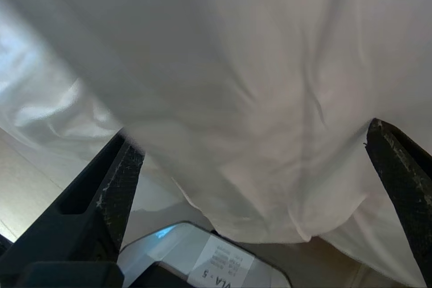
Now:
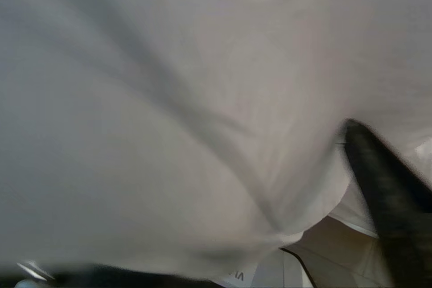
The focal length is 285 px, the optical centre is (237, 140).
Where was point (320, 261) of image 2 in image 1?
[304, 281]
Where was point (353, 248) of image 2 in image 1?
[338, 272]
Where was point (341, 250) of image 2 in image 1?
[326, 273]
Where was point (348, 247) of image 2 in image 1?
[333, 271]
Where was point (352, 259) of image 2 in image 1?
[336, 283]
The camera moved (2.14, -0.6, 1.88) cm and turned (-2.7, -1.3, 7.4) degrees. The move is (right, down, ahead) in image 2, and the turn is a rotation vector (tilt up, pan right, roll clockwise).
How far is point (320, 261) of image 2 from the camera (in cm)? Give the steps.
In image 1: (304, 281)
Lens distortion: small
With the camera's turn undone = (304, 281) rotated by (2.7, 1.3, -7.4) degrees = (326, 256)
Disparity in x = 326 − 320 = 6 px, too small to triangulate
Estimated depth ≈ 77.4 cm
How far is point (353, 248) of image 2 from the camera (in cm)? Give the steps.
In image 1: (338, 272)
Lens distortion: small
With the camera's turn undone = (338, 272) rotated by (2.7, 1.3, -7.4) degrees = (358, 243)
Disparity in x = 358 − 353 = 5 px, too small to triangulate
Estimated depth ≈ 75.5 cm
